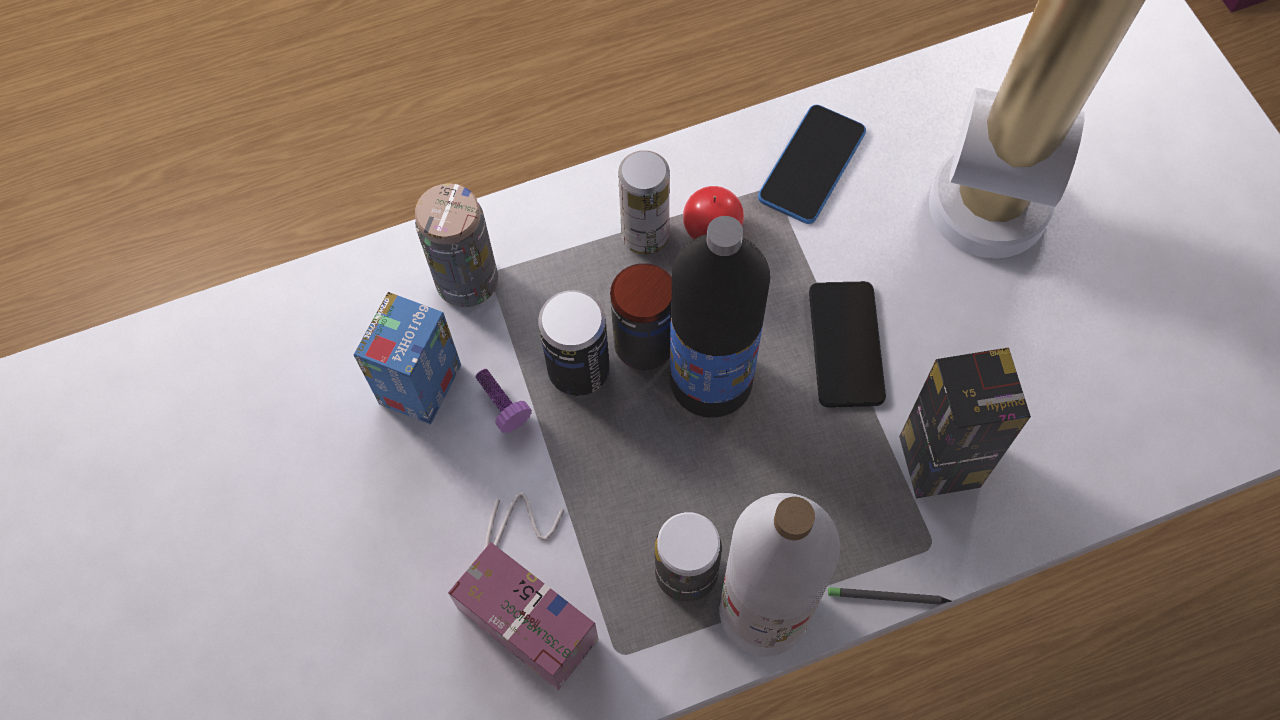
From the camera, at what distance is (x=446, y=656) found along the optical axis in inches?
49.06

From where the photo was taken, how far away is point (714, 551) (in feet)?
3.860

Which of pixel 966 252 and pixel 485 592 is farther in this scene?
pixel 966 252

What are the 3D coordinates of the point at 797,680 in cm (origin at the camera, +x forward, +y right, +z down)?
(197.6, 24.2, 49.1)

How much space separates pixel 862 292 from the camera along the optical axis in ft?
4.569

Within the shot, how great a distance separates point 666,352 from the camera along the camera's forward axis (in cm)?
134.5

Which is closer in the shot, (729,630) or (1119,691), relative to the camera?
(729,630)

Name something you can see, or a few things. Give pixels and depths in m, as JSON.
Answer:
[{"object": "can", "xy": [642, 315], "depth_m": 1.258}, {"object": "bottle", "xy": [717, 319], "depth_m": 1.132}]

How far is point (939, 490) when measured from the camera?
4.239 feet

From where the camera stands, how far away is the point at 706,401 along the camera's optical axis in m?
1.305

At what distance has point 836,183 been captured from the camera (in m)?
1.453

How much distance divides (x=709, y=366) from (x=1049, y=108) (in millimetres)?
390

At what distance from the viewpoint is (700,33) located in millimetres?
2483

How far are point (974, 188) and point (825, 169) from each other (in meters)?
0.173

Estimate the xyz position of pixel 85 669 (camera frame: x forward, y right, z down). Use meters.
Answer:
(1.245, -0.536, 0.299)

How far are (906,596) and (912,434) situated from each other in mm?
158

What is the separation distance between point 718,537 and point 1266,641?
1.237m

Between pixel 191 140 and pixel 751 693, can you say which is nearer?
pixel 751 693
